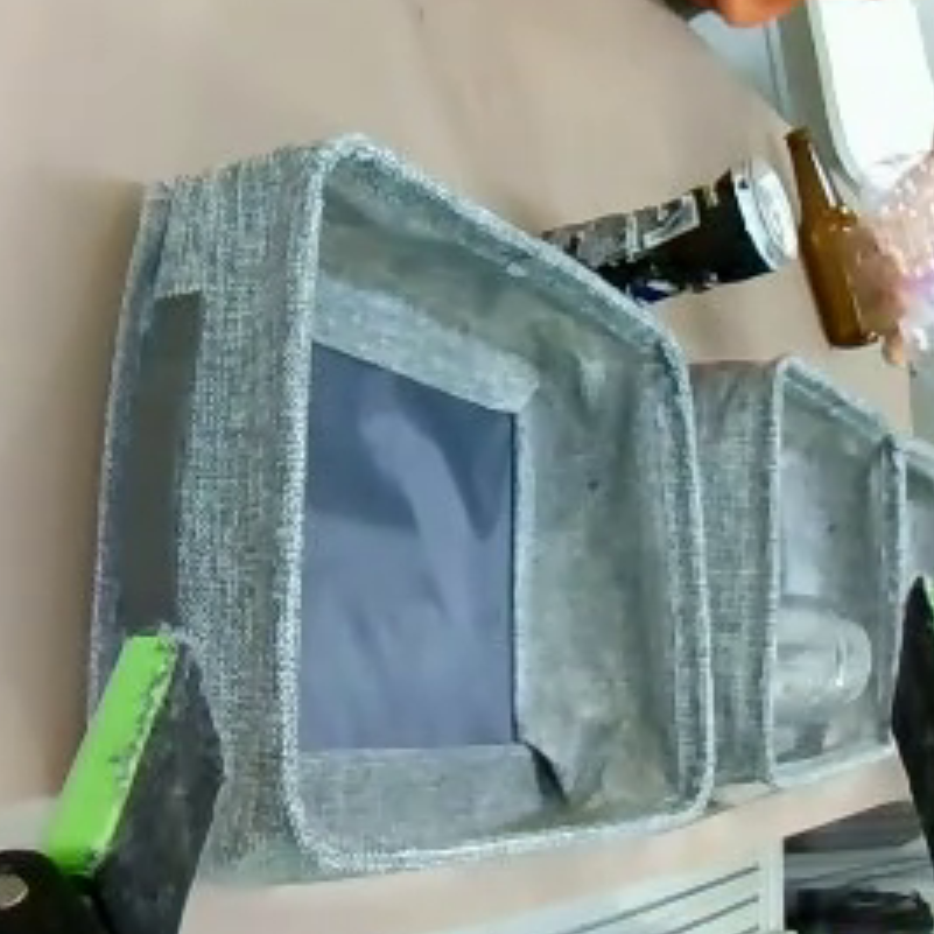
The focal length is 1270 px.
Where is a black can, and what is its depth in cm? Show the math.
Location: (729, 232)
Endpoints: (661, 203), (693, 291)
Size in the image = √((693 − 661)² + (291 − 203)²) = 94 px
Actual size ≈ 4.6 cm
Depth = focal length × actual size ÷ size in the image = 1270 × 4.6 ÷ 94 = 62.1 cm
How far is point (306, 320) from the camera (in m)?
0.36
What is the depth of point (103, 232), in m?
0.43
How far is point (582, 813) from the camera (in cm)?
52.5
